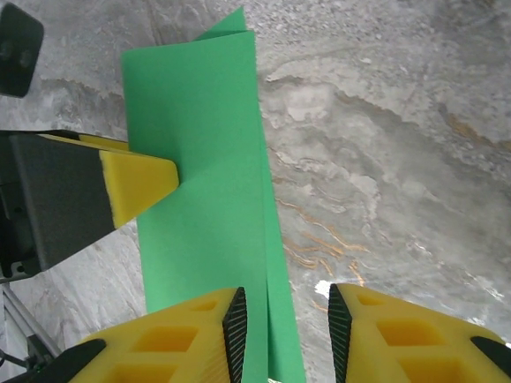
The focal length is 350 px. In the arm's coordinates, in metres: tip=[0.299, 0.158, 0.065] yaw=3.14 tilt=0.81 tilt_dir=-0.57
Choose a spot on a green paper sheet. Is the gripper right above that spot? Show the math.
Green paper sheet: pixel (210, 237)
Spot straight below the gripper: (378, 256)
Offset right in the picture ~ -0.095 m
Offset up in the picture ~ -0.004 m
Picture right, in the arm's axes = (cos(yaw), sin(yaw)) = (cos(3.14), sin(3.14)) = (-1.000, 0.002)
Picture up, in the arm's axes = (-sin(yaw), cos(yaw)) = (-0.002, -1.000)
Move = offset right * picture right + offset up * picture up = -0.095 * (-1.000, 0.002) + (-0.004) * (-0.002, -1.000) = (0.095, 0.004) m
New position = tip + move = (0.299, 0.158) + (0.095, 0.004) = (0.394, 0.162) m
Distance to move = sqrt(0.095**2 + 0.004**2) = 0.095 m
Lined up (within 0.02 m)? 0.095 >= 0.02, so no
